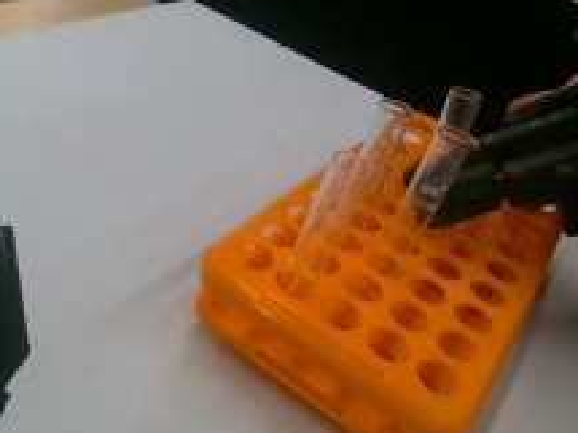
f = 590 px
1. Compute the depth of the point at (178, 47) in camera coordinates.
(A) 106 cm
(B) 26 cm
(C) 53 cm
(C)
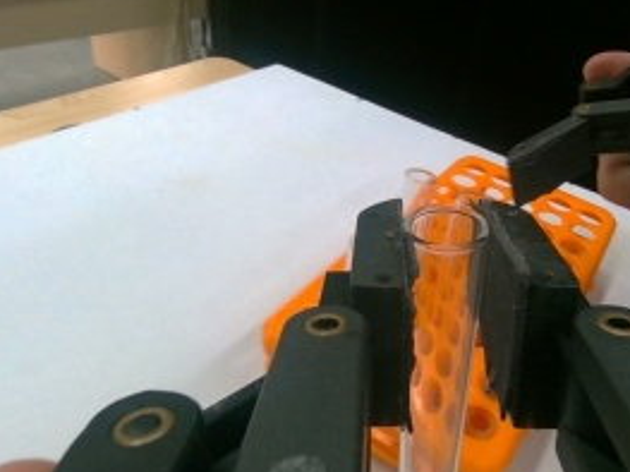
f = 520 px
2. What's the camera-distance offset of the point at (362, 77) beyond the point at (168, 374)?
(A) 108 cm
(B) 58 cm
(A)
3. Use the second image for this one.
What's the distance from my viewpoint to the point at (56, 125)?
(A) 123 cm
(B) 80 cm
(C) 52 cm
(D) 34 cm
(C)
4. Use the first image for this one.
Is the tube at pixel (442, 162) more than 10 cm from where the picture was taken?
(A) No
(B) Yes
(B)
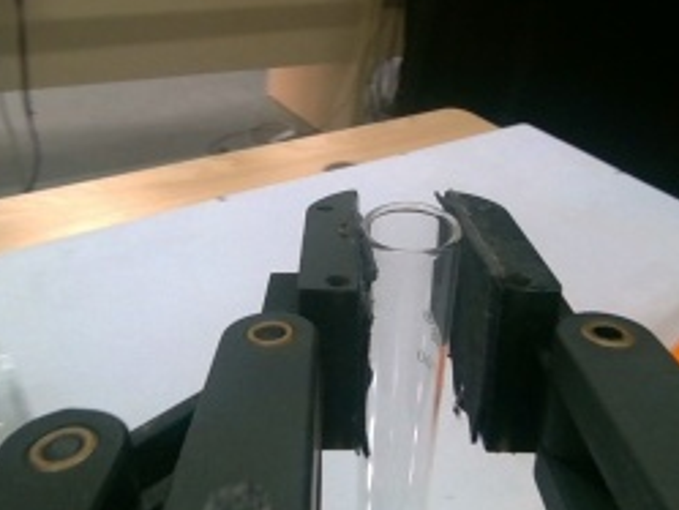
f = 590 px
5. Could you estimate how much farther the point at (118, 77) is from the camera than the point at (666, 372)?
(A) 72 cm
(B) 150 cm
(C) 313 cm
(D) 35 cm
(B)
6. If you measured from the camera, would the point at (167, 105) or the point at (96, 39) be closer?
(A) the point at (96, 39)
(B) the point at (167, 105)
(A)
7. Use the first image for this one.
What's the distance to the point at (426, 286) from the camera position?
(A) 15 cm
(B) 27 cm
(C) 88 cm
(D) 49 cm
(B)
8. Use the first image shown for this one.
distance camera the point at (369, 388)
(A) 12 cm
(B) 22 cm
(B)
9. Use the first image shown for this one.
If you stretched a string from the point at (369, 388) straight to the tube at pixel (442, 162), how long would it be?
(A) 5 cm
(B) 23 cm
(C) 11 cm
(C)
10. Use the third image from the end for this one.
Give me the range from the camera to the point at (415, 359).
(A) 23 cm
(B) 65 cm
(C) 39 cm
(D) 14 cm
(A)
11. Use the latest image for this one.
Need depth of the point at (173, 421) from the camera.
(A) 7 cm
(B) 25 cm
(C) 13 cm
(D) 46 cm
(A)
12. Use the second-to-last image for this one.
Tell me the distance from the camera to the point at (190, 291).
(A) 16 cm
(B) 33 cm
(B)
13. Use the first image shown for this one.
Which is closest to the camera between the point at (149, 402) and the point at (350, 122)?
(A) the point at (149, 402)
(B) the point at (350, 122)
(A)
